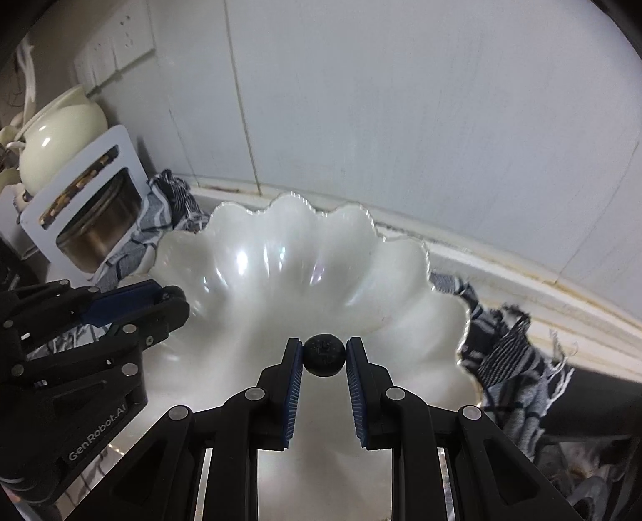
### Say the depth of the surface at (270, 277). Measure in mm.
I'd say 238 mm.

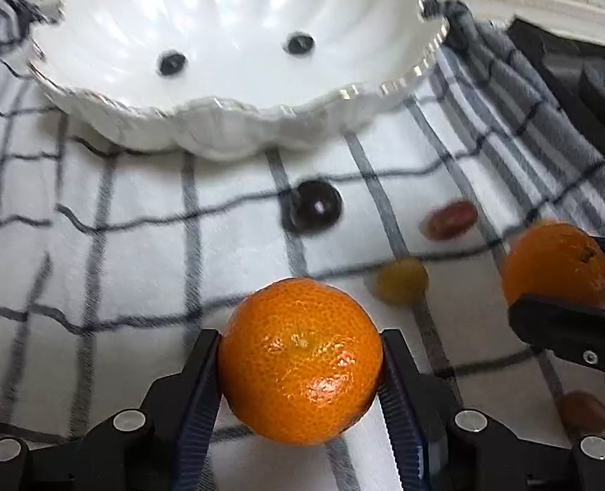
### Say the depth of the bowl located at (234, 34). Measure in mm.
I'd say 338 mm.

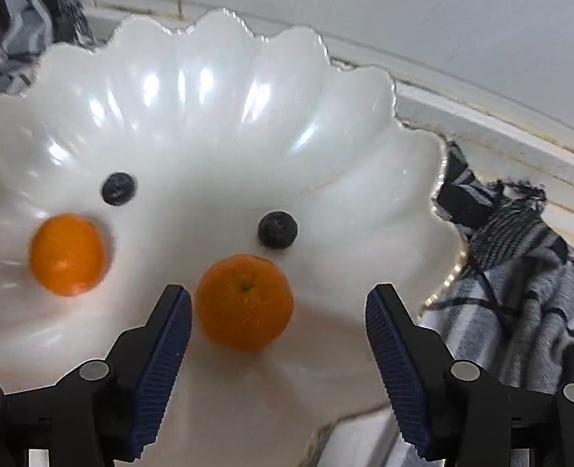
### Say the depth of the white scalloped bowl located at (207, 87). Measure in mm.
I'd say 263 mm.

